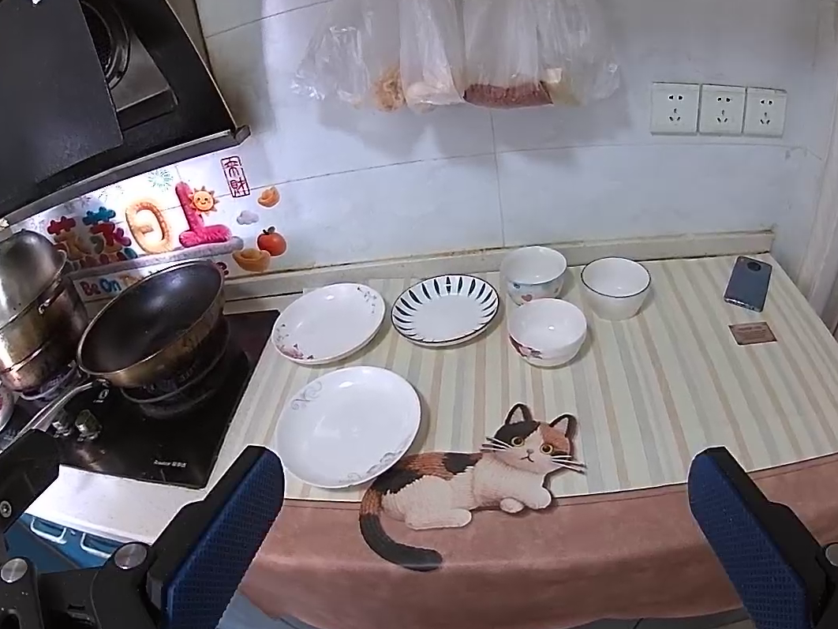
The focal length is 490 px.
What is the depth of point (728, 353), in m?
0.69
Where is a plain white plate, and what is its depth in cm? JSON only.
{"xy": [351, 424], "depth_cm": 66.1}
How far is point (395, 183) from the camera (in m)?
0.81
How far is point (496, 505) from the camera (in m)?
0.54
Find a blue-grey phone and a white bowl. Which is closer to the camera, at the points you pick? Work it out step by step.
Blue-grey phone: at (750, 278), depth ≈ 81.4 cm
White bowl: at (548, 327), depth ≈ 73.9 cm
Compare the depths: 73.9 < 81.4
Closer to the camera: white bowl
